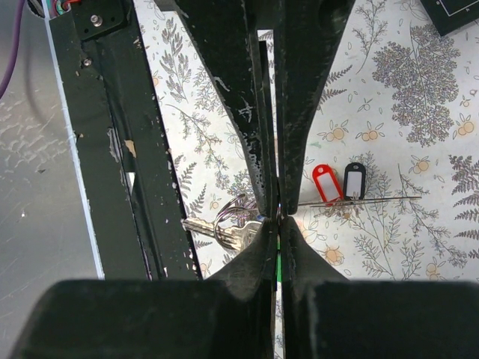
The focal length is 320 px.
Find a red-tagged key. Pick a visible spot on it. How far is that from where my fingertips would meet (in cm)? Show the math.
Where the fingertips would meet: pixel (279, 223), depth ~ 14.9 cm
Red-tagged key: pixel (325, 181), depth ~ 35.3 cm
Forward = object depth - fingertip depth = 35.3 - 14.9 = 20.4 cm
Right of the fingertips ~ 4.9 cm
Down from the fingertips ~ -2.0 cm
Distance = sqrt(forward**2 + right**2 + down**2) = sqrt(20.4**2 + 4.9**2 + (-2.0)**2) = 21.1 cm
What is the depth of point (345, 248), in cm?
34.7
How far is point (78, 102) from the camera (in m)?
0.416
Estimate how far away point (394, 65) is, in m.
0.349
